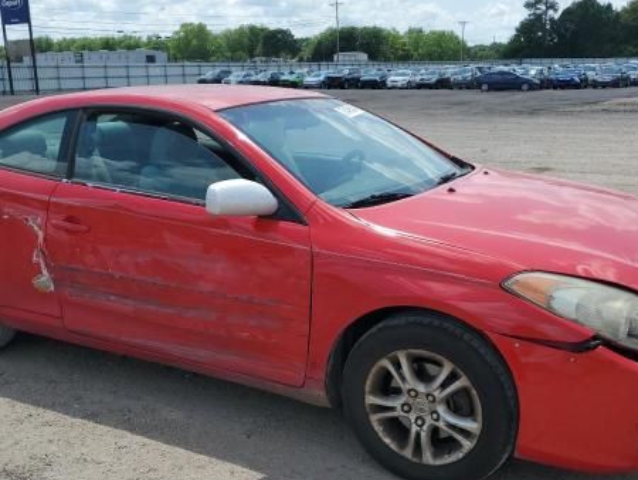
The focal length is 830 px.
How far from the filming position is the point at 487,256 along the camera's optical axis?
3.20 metres

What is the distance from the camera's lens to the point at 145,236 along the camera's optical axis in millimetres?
3930

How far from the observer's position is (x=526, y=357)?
3.08 m

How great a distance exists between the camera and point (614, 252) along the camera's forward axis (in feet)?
11.0

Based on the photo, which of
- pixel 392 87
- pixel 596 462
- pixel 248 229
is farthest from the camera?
pixel 392 87

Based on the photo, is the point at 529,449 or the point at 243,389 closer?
the point at 529,449

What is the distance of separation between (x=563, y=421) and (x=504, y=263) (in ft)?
2.02

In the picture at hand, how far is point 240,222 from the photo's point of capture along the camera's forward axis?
12.0 feet

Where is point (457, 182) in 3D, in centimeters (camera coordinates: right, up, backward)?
(70, 29, -429)

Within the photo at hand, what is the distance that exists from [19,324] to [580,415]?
3070 mm

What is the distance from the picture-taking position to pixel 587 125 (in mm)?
21644

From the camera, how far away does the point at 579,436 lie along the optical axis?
10.0ft

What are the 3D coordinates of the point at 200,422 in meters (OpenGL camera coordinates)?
(-0.58, -0.89, -4.04)

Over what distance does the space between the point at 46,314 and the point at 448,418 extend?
7.55 feet

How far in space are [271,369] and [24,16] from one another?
48225mm

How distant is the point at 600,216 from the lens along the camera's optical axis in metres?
3.78

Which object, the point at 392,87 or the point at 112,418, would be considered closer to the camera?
the point at 112,418

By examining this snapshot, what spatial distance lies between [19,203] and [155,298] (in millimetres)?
1009

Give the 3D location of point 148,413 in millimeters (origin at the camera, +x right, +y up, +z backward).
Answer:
(-858, -872, -4142)

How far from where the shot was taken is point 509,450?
3196 millimetres

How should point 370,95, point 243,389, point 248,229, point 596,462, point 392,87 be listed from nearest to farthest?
1. point 596,462
2. point 248,229
3. point 243,389
4. point 370,95
5. point 392,87

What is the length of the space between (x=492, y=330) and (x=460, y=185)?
49.9 inches

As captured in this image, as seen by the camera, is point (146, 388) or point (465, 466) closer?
point (465, 466)
